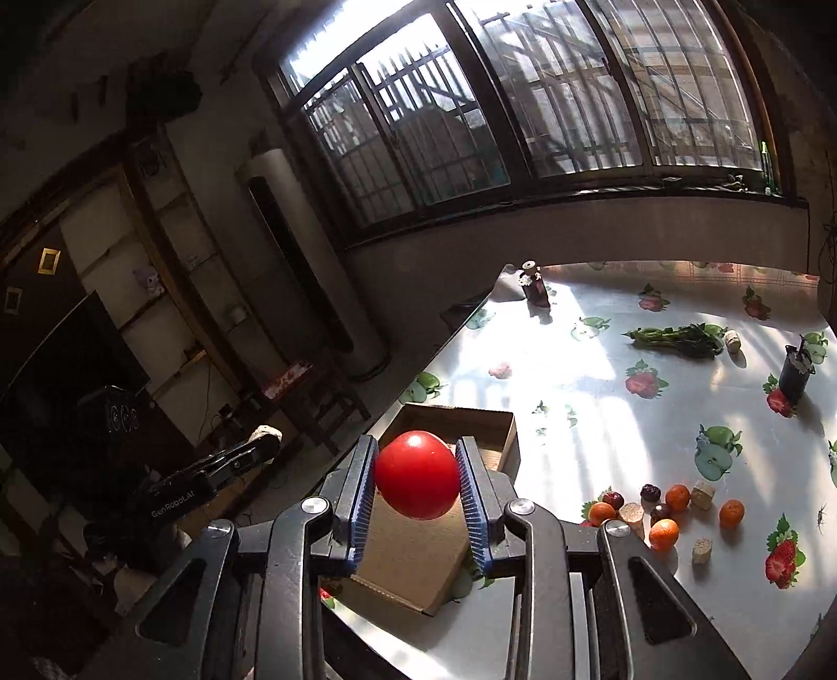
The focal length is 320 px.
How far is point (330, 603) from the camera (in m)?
0.32
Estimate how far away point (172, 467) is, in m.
1.53
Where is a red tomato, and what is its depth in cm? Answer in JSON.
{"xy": [417, 474], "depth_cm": 10.2}
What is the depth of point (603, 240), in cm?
111.9
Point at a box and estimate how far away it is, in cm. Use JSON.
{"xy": [471, 424], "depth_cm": 50.0}
